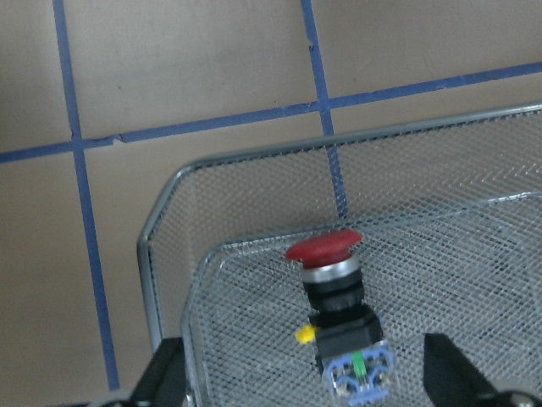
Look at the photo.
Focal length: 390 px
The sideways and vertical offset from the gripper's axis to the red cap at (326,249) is 0.8 inches right and 1.0 inches up.
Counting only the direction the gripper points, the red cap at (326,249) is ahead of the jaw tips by 2.9 inches.
